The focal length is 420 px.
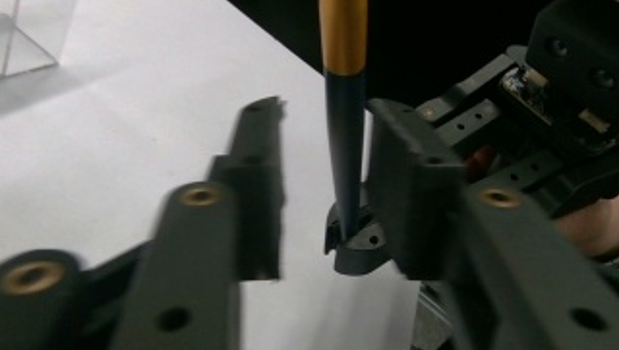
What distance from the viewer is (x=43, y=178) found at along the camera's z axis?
0.21 metres

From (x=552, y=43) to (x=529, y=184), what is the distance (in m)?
0.06

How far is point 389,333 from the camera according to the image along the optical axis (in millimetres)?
273

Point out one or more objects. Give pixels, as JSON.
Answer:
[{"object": "slim pen", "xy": [343, 87]}]

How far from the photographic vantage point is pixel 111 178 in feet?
0.76

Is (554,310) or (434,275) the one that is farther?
(434,275)

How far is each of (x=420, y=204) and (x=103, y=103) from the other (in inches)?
9.79

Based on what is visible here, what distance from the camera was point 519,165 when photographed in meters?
0.16

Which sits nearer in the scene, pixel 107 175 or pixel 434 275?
pixel 434 275

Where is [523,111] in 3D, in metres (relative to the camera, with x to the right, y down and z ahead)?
(0.085, -0.026, 0.169)

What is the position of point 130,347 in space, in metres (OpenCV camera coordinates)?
(-0.020, 0.020, 0.047)

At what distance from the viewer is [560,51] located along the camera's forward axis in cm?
16.7

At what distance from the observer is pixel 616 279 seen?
0.07m

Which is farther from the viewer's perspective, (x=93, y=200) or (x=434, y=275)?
(x=93, y=200)

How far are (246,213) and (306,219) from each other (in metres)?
0.22

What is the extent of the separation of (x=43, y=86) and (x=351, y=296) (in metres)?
0.23

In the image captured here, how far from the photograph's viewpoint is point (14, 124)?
8.66 inches

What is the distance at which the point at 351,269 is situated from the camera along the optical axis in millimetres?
147
